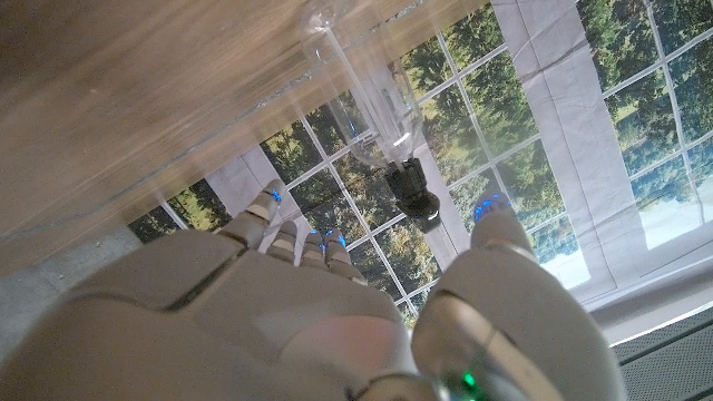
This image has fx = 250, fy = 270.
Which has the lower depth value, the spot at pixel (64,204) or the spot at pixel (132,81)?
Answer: spot at pixel (132,81)
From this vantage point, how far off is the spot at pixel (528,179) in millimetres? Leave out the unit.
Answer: 592
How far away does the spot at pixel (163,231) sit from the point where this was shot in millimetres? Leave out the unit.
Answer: 614
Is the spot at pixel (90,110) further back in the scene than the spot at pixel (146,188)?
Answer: nope
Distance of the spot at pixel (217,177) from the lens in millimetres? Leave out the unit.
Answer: 584
